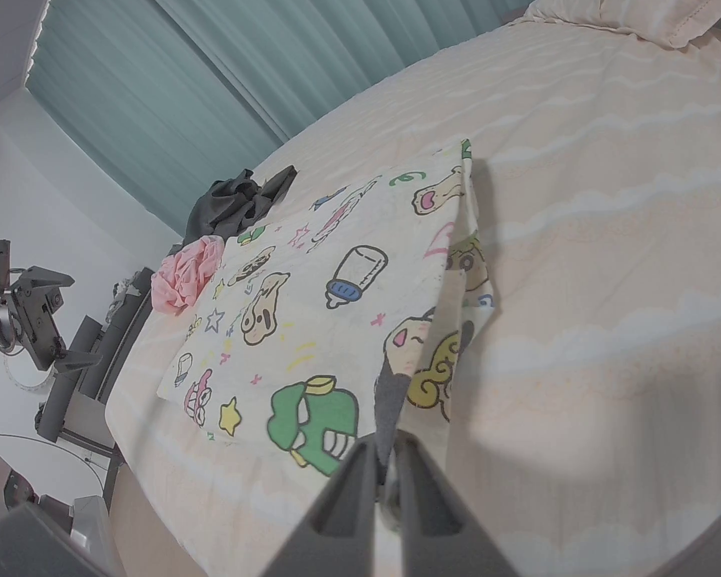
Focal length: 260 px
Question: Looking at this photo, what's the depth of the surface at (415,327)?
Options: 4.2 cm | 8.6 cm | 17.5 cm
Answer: 8.6 cm

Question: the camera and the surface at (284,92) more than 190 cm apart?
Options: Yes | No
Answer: No

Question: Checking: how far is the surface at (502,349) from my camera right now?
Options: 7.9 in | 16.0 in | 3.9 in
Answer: 3.9 in

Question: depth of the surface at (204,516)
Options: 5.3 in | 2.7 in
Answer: 5.3 in

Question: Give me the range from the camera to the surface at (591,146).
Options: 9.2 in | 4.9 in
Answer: 4.9 in

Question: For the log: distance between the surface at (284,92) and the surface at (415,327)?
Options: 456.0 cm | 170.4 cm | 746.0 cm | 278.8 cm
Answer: 170.4 cm

